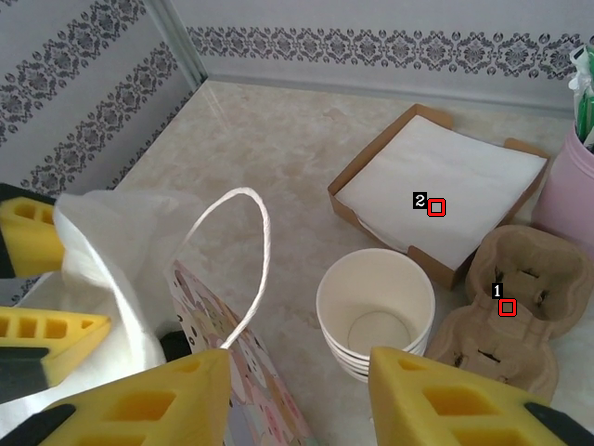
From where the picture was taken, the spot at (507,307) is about 358 millimeters away.
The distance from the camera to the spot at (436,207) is 471 millimeters.
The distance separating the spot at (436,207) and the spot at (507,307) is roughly 156 millimeters.
